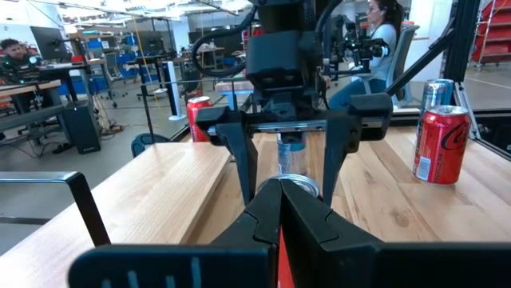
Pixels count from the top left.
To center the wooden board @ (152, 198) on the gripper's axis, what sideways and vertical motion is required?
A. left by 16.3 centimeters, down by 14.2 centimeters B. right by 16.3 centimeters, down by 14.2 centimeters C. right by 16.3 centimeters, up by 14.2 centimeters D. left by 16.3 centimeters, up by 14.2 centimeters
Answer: A
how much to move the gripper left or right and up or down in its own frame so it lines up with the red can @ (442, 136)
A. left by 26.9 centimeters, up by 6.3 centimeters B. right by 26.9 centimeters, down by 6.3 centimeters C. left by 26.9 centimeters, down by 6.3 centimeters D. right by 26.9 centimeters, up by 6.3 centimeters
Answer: B
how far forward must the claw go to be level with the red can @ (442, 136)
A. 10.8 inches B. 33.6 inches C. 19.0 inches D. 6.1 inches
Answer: A
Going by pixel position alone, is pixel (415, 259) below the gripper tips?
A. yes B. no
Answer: A
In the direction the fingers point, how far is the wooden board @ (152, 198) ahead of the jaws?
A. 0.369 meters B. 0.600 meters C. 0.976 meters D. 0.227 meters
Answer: D
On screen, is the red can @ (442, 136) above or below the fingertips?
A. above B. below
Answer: A
